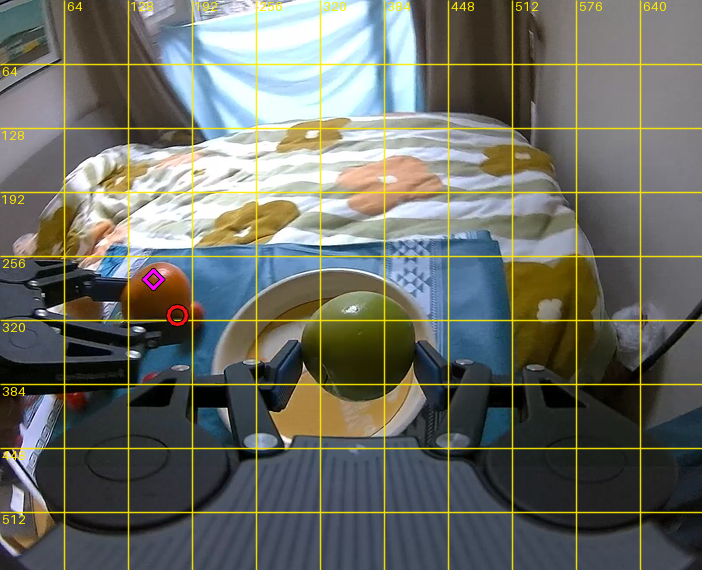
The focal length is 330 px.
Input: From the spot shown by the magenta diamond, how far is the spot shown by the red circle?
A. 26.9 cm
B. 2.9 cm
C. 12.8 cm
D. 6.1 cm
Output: B.
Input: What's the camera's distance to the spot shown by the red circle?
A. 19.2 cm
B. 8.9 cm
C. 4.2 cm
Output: A.
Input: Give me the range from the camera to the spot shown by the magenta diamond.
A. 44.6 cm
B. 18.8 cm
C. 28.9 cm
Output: B.
